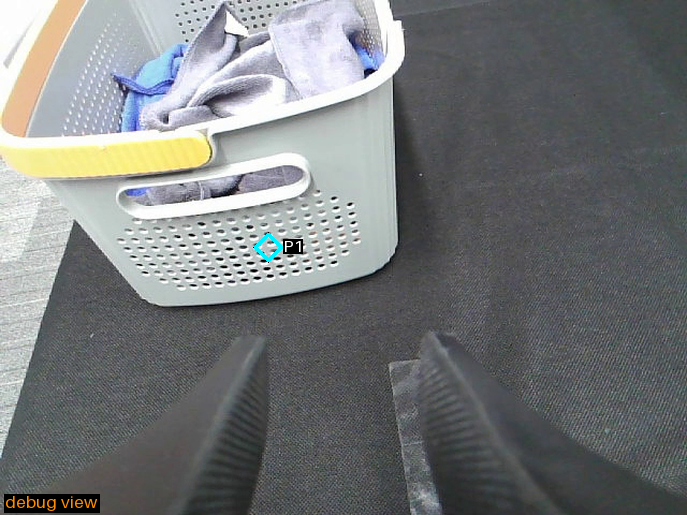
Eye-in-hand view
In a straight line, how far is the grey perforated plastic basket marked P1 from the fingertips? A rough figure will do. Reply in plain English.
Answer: Measured from the fingertips, the grey perforated plastic basket marked P1 is 27 centimeters away.
